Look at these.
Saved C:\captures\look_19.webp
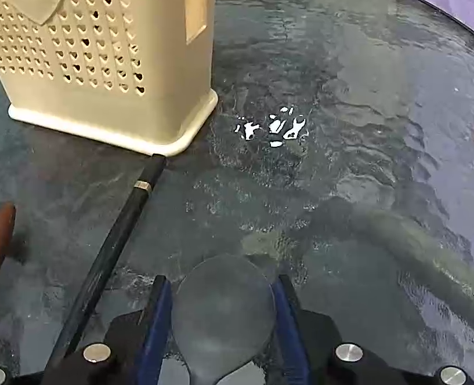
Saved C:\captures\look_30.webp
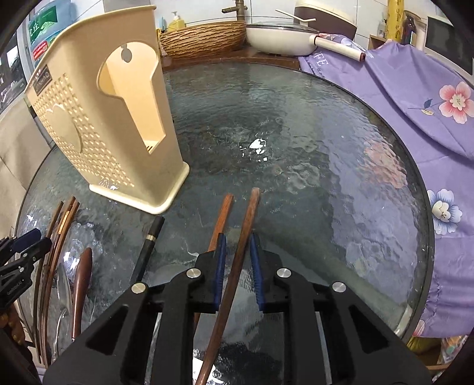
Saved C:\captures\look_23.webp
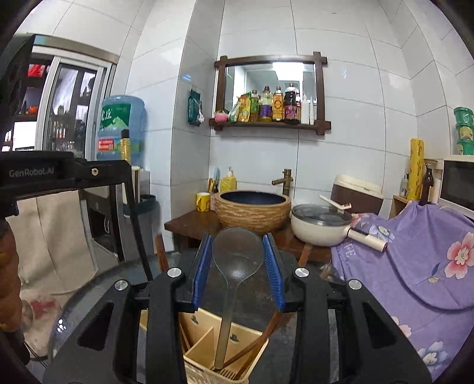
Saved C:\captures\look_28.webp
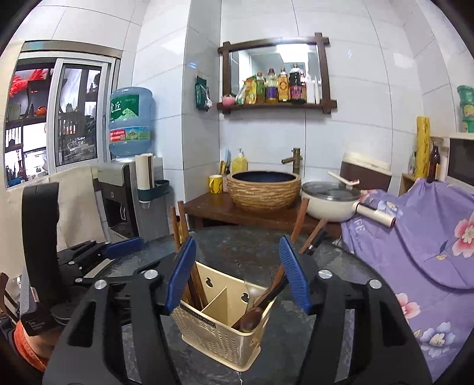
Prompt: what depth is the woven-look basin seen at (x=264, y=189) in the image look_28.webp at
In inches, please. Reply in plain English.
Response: About 30.4 in from the camera.

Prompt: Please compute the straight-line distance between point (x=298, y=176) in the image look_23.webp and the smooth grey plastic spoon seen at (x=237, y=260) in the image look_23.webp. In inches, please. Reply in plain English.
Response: Straight line: 40.8 in.

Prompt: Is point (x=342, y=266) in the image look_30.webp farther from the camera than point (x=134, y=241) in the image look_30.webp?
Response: No

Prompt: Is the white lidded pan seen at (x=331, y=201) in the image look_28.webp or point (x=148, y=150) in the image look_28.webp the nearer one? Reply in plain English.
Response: The white lidded pan seen at (x=331, y=201) in the image look_28.webp, by the look of it.

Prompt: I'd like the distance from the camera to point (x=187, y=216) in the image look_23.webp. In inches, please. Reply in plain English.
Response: Depth: 39.7 in.

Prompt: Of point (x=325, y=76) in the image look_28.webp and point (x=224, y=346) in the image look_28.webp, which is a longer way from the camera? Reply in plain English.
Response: My answer is point (x=325, y=76) in the image look_28.webp.

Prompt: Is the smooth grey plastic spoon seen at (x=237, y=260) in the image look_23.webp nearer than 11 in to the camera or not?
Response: Yes

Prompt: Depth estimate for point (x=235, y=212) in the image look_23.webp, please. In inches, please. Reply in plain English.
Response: 30.2 in.

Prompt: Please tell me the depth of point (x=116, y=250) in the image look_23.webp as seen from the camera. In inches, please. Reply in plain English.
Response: 29.9 in or so.

